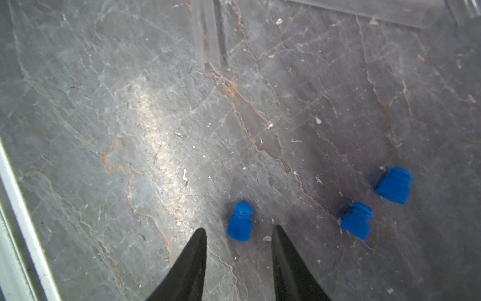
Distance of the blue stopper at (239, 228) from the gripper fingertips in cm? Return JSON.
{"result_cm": 2.2}

